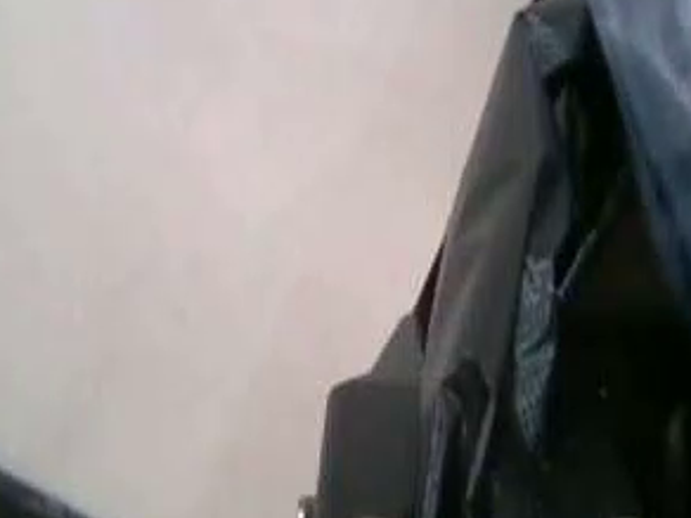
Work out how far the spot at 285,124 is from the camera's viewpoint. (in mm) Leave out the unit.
406
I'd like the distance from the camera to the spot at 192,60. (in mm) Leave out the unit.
398
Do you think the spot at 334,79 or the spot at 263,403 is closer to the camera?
spot at 334,79
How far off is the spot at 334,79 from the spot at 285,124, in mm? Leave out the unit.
32
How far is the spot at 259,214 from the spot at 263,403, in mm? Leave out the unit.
97
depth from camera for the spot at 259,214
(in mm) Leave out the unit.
427
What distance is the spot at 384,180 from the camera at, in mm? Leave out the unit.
413
